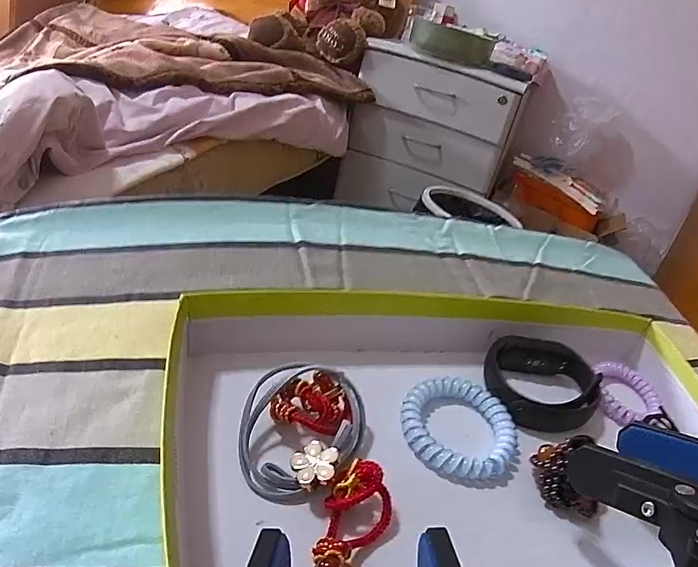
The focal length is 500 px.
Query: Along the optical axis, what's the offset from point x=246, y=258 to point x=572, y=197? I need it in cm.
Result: 102.5
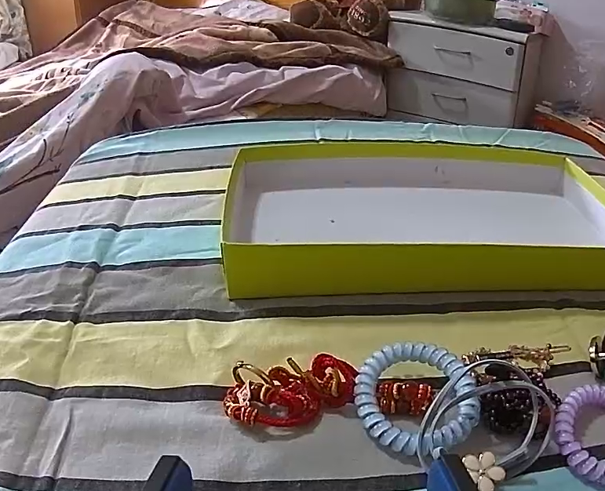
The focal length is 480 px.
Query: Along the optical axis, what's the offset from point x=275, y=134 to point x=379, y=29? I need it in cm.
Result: 81.2
